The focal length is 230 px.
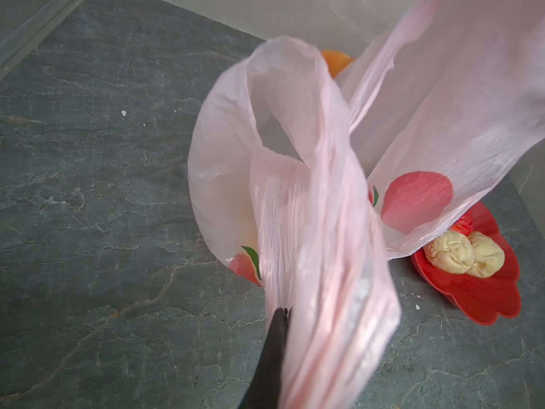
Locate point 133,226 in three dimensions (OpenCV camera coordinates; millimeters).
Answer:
(-171, 24, 298)

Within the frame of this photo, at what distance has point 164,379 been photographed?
24.6 centimetres

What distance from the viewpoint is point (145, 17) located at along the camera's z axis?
1.545 ft

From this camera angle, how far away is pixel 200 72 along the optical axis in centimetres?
44.6

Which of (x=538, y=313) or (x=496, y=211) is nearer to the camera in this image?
(x=538, y=313)

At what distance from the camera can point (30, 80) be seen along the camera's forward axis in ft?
1.133

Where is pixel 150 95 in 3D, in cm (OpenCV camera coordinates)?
(-20.2, -17.0, 39.0)

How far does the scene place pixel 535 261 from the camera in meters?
0.485

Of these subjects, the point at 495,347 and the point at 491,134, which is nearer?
the point at 491,134

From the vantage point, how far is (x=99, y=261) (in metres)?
0.274

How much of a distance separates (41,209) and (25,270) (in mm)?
64

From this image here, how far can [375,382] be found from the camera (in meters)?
0.292

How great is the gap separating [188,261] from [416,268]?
34.0cm

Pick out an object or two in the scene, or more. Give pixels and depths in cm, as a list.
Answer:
- red flower-shaped plate [475, 301]: 35.7 cm

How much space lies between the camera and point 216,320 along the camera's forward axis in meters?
0.278

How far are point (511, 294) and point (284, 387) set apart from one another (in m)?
0.496

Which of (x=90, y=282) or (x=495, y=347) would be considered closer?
(x=90, y=282)
